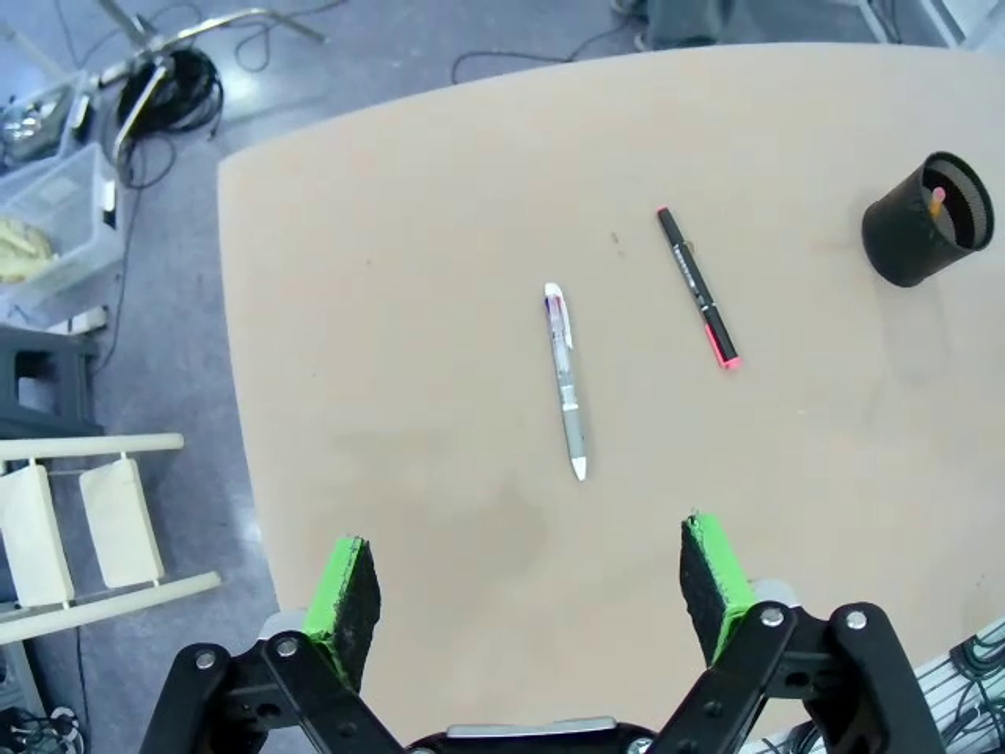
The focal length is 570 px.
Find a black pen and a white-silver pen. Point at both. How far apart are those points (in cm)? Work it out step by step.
Black pen: pixel (716, 333), depth ≈ 39.6 cm
White-silver pen: pixel (556, 310), depth ≈ 40.3 cm
Gap in the image plane ≈ 11.9 cm
Depth gap = 40.3 − 39.6 = 0.7 cm
Straight-line distance = √(gap in the image plane² + depth gap²) = √(11.9² + 0.7²) = 11.9 cm
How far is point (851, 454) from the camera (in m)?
0.387
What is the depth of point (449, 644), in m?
0.392
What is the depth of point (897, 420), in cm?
38.6
